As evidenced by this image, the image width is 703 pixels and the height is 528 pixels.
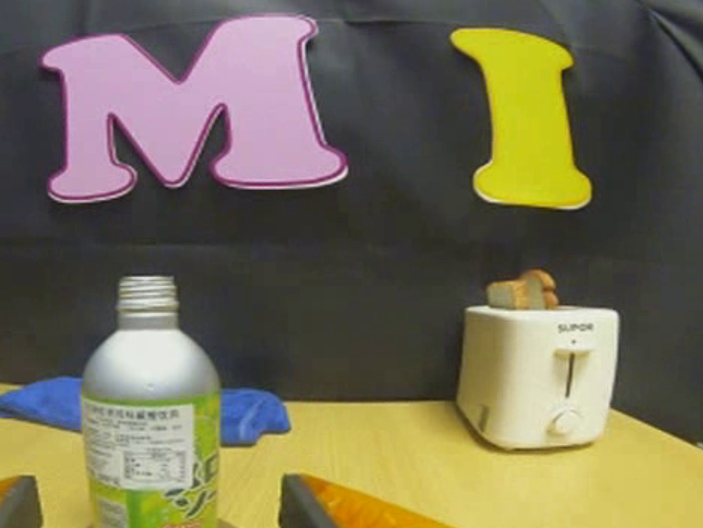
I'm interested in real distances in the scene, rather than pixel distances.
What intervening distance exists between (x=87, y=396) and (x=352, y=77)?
0.53 m

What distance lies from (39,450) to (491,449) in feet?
1.53

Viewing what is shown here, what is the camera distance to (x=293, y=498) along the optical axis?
0.448ft

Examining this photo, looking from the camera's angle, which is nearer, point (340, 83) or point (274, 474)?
point (274, 474)

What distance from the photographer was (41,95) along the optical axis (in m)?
0.51

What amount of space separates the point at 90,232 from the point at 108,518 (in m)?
0.47

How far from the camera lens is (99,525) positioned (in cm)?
19.9

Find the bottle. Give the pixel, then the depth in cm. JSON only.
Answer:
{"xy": [152, 456], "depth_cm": 19.5}

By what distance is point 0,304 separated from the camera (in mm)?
535

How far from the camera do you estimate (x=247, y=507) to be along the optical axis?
31.7 cm

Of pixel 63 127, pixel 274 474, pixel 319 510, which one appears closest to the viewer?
pixel 319 510

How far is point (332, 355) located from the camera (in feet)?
2.05

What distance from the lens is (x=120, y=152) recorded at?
0.55 m

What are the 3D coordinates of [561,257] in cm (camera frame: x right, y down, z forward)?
(30.5, -1.7, 64.0)

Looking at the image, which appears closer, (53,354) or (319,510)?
(319,510)

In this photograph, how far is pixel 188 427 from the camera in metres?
0.20

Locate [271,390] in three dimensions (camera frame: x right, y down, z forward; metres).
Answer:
(-0.103, 0.192, 0.622)

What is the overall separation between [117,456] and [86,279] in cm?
44.5
